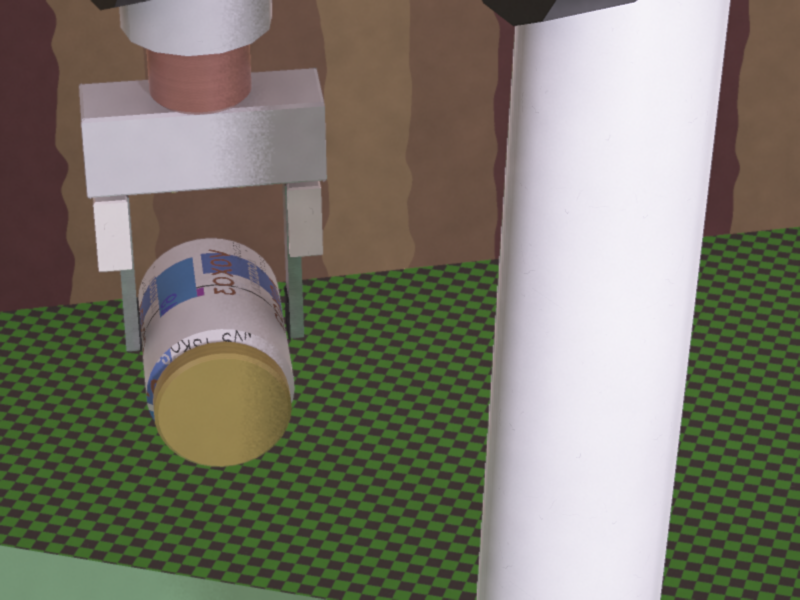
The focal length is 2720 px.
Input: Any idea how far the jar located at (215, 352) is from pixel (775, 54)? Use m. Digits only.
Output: 2.2
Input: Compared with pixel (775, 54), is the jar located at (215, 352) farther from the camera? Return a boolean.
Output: false
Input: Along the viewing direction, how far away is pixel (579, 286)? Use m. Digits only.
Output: 1.0
